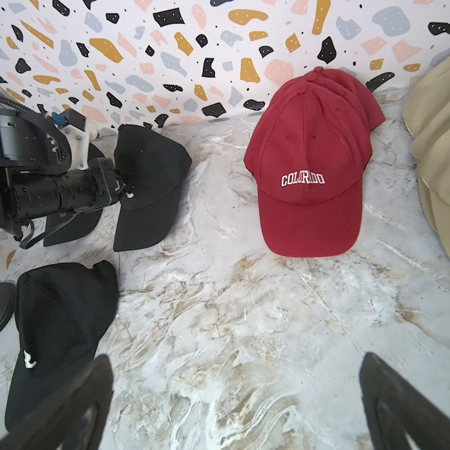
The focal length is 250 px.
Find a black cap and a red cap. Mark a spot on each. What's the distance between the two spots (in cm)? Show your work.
Black cap: pixel (153, 163), depth ≈ 48.6 cm
Red cap: pixel (308, 153), depth ≈ 37.0 cm
Gap across the image ≈ 26.6 cm
Depth gap = 48.6 − 37.0 = 11.6 cm
Distance = √(gap across the image² + depth gap²) = √(26.6² + 11.6²) = 29.0 cm
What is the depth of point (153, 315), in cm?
43.6
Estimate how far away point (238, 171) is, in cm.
50.9
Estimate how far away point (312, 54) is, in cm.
45.6
